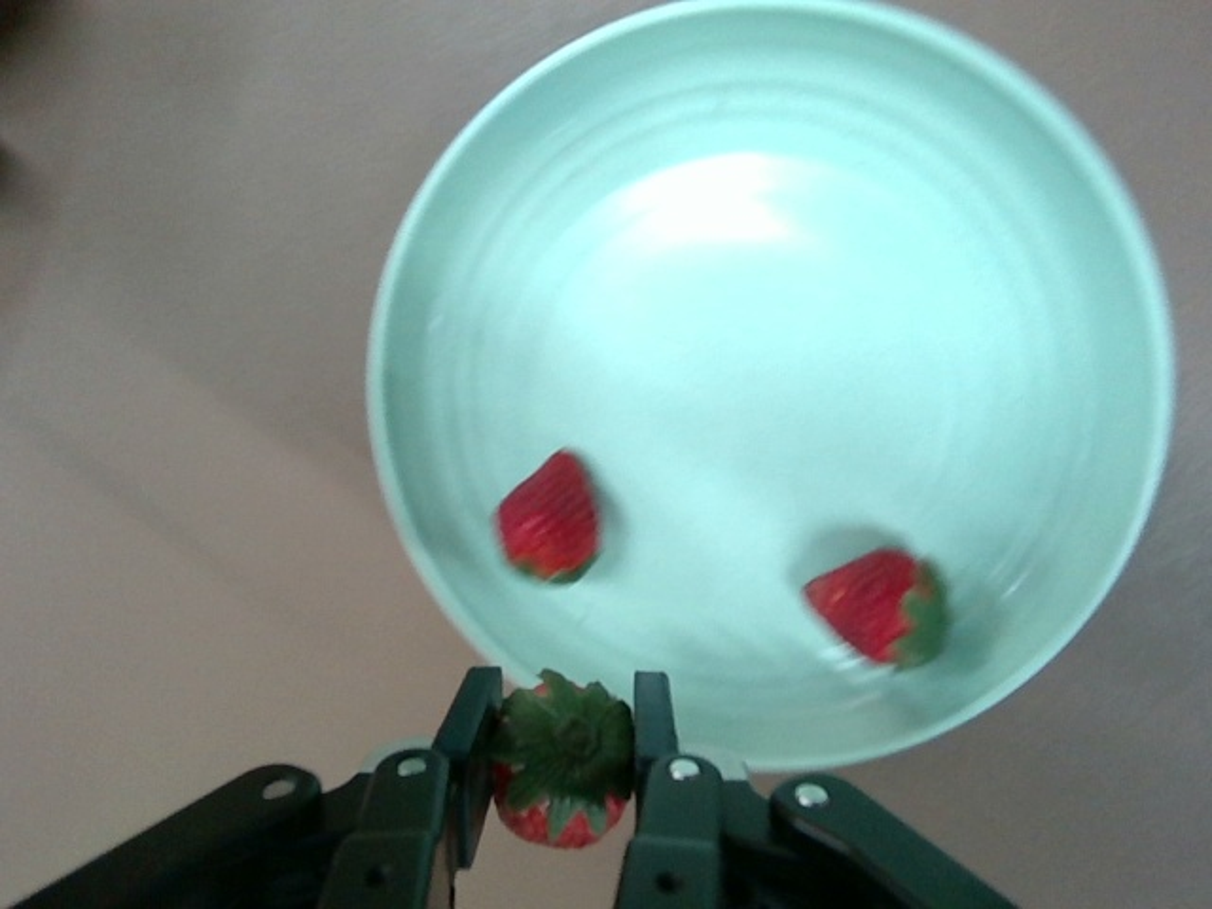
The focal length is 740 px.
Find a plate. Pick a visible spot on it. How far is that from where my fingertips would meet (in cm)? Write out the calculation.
Where the fingertips would meet: pixel (565, 740), depth ~ 16.4 cm
Plate: pixel (1061, 249), depth ~ 16.5 cm
Ahead = object depth - fingertip depth = 16.5 - 16.4 = 0.1 cm
Right of the fingertips ~ 11.2 cm
Down from the fingertips ~ -11.1 cm
Distance = sqrt(ahead**2 + right**2 + down**2) = sqrt(0.1**2 + 11.2**2 + (-11.1)**2) = 15.8 cm
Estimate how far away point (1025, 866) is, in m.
0.225
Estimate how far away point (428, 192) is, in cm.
18.9
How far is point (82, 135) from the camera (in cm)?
24.3
